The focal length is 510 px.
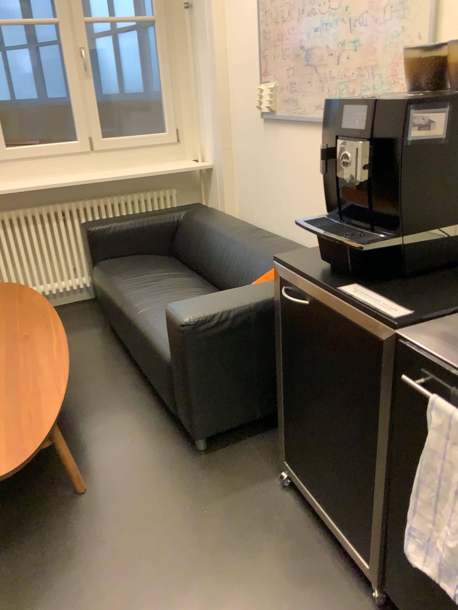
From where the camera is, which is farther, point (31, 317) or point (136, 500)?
point (31, 317)

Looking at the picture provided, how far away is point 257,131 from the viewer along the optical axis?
9.13 ft

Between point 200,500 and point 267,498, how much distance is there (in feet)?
0.80

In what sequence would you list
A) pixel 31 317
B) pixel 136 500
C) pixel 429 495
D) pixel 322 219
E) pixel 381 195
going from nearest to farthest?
1. pixel 429 495
2. pixel 381 195
3. pixel 322 219
4. pixel 136 500
5. pixel 31 317

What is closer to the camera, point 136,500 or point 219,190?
point 136,500

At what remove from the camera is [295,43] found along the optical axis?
2213mm

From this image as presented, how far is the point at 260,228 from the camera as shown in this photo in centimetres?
293

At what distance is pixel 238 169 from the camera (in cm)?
313

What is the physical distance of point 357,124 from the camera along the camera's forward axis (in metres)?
1.27

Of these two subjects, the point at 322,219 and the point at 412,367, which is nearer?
the point at 412,367

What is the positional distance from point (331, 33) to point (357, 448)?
156cm

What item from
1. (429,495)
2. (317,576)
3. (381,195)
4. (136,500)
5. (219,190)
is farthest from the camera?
(219,190)

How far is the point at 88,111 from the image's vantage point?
3.38 meters

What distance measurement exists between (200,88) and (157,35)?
0.46m

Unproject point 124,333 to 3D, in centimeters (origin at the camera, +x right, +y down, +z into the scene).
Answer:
(-55, 19, 269)

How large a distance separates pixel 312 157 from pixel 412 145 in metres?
1.15

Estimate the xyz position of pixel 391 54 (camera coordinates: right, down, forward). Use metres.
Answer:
(0.55, -0.82, 1.72)

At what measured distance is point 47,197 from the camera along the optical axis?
3244 millimetres

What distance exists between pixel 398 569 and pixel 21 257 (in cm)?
295

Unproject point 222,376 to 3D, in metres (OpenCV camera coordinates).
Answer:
(-0.02, 0.30, 1.95)

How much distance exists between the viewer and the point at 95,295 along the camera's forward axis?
357 centimetres

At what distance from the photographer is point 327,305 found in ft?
4.35

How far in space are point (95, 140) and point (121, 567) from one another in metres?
2.74
